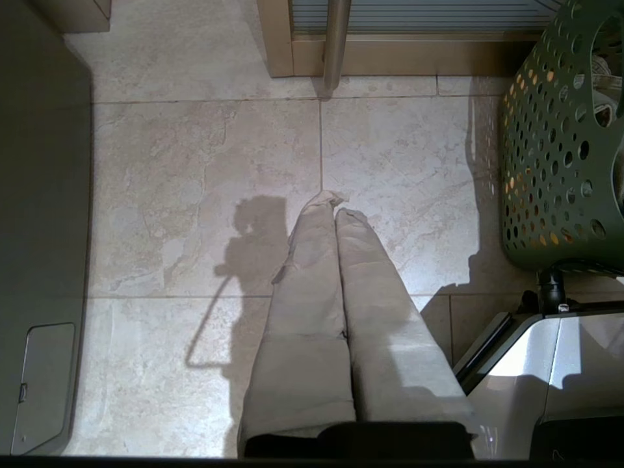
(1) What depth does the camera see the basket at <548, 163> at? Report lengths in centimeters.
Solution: 53.8 cm
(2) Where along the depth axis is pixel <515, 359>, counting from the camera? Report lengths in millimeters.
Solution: 435 mm
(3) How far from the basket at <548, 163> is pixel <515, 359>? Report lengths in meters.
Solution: 0.254 m
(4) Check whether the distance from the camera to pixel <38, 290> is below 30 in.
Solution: yes
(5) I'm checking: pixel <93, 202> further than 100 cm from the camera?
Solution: no
